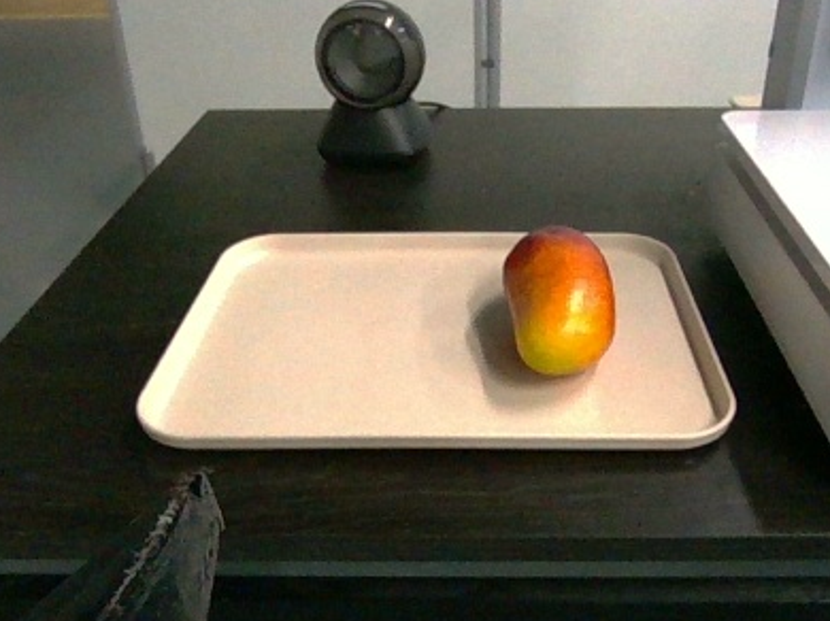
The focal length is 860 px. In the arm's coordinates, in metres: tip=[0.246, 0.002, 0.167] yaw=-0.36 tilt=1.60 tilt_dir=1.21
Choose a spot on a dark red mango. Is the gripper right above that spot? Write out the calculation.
Dark red mango: at (560, 303)
Going straight down, the gripper lands: below the image
Offset right in the image ≈ 0.036 m
Offset up in the image ≈ 0.317 m
Image right, in the arm's axes = (cos(yaw), sin(yaw)) = (cos(-0.36), sin(-0.36)) = (0.936, -0.352)
Image up, in the arm's axes = (-sin(yaw), cos(yaw)) = (0.352, 0.936)
Move = offset right × image right + offset up × image up = 0.036 × (0.936, -0.352) + 0.317 × (0.352, 0.936) = (0.145, 0.284) m
Target = tip + move = (0.246, 0.002) + (0.145, 0.284) = (0.391, 0.286) m
Length of the move = √(0.145² + 0.284²) = 0.319 m
Lined up (within 0.02 m)? 0.319 ≥ 0.02, so no
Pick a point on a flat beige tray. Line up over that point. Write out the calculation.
Flat beige tray: at (360, 351)
Going straight down, the gripper lands: below the image
Offset right in the image ≈ -0.075 m
Offset up in the image ≈ 0.345 m
Image right, in the arm's axes = (cos(yaw), sin(yaw)) = (cos(-0.36), sin(-0.36)) = (0.936, -0.352)
Image up, in the arm's axes = (-sin(yaw), cos(yaw)) = (0.352, 0.936)
Move = offset right × image right + offset up × image up = -0.075 × (0.936, -0.352) + 0.345 × (0.352, 0.936) = (0.051, 0.349) m
Target = tip + move = (0.246, 0.002) + (0.051, 0.349) = (0.297, 0.351) m
Length of the move = √(0.051² + 0.349²) = 0.353 m
Lined up to begin with (within 0.02 m)? 0.353 ≥ 0.02, so no
